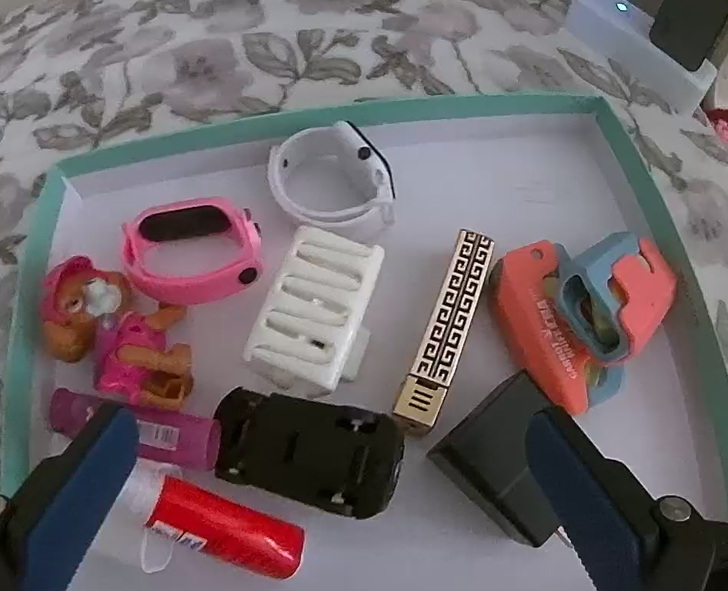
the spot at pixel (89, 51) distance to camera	0.28 m.
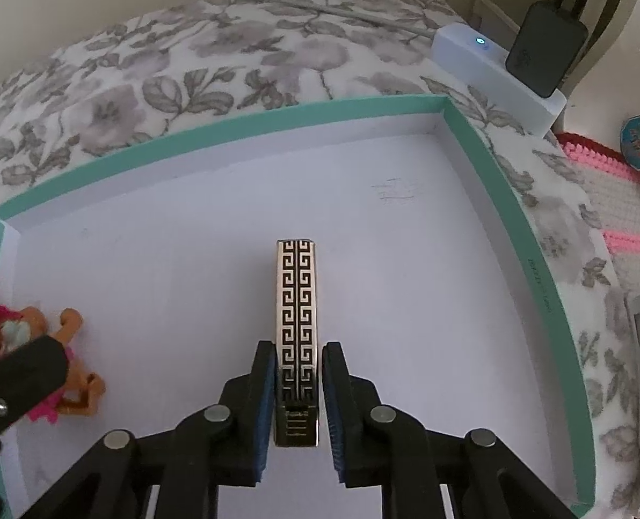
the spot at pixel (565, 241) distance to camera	0.16 m.
